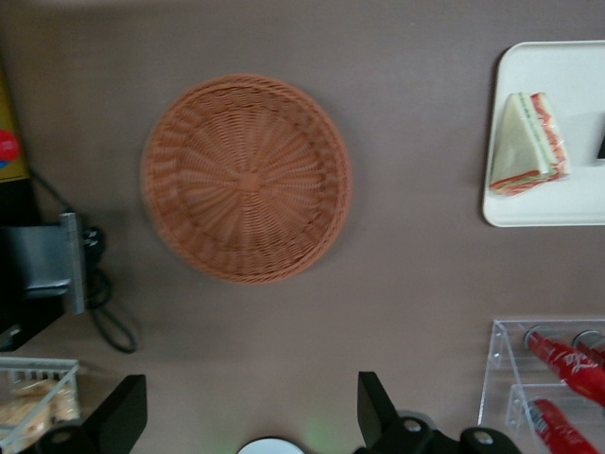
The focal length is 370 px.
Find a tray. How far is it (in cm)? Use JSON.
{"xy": [558, 203], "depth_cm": 56.8}
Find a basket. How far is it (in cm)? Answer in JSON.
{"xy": [248, 179], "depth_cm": 54.9}
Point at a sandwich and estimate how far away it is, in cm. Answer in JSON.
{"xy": [529, 144], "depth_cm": 48.4}
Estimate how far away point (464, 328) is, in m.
0.621
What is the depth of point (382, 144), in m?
0.549
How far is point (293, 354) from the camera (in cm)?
63.5
